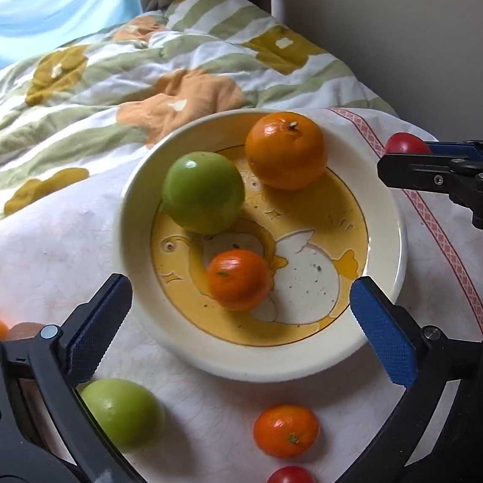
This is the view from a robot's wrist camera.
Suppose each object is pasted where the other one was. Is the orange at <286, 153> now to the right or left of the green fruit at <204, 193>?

Left

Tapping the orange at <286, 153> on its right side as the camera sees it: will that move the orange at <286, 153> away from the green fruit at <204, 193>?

No

